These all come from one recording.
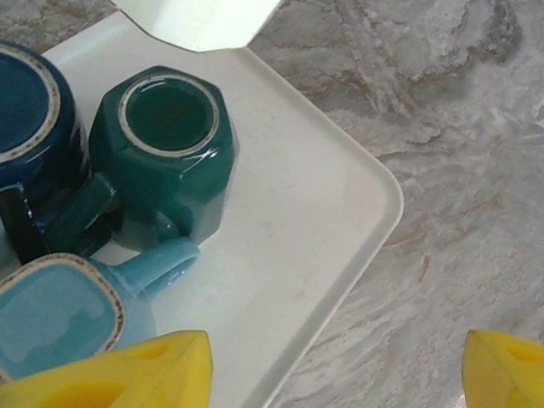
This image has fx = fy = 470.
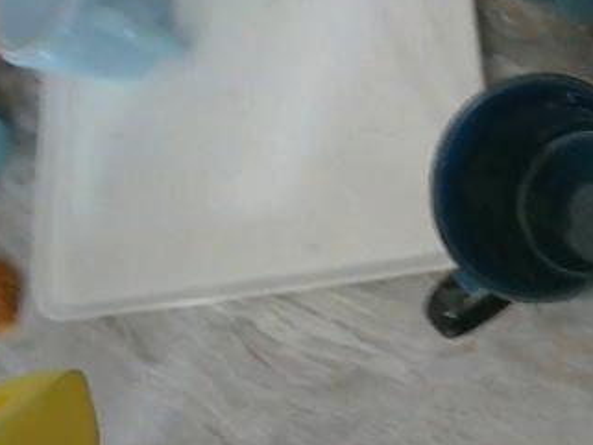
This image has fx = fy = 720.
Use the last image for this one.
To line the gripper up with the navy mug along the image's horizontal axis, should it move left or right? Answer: Right
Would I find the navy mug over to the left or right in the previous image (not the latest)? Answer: Left
